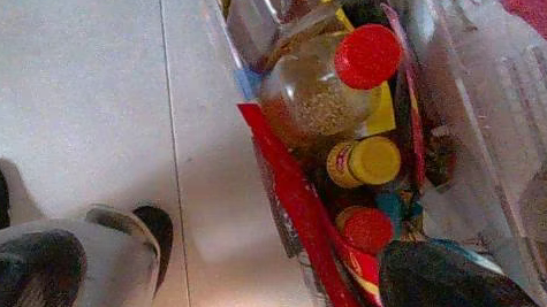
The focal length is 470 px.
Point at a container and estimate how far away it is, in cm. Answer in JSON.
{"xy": [369, 160], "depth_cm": 31.1}
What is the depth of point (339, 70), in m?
0.29
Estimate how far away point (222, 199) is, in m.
0.65
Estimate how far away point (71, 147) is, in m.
0.64
